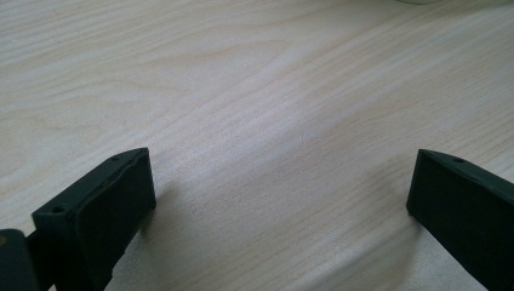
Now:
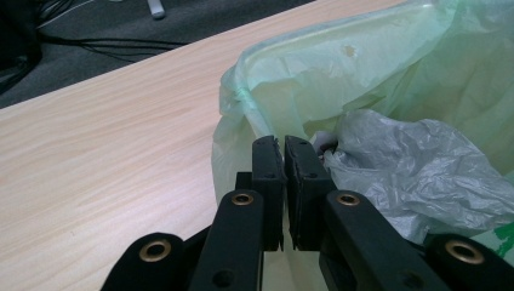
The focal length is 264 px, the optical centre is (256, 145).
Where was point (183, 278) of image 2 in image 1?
on the gripper
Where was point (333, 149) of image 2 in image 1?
out of view
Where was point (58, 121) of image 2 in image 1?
out of view
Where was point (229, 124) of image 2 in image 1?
out of view
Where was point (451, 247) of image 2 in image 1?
on the gripper
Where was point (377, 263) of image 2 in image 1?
on the gripper
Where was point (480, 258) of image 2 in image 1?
on the gripper
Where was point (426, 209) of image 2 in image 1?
out of view
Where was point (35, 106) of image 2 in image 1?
out of view
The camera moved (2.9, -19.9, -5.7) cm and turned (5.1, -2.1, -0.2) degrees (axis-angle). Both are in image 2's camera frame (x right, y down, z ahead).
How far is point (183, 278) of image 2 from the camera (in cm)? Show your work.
Same point in image 1: it moves with the camera, so can't triangulate
Depth by eye ≈ 5.8 cm
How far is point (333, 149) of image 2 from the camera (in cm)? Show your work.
Same point in image 1: out of view, so can't triangulate
Depth by eye ≈ 18.7 cm
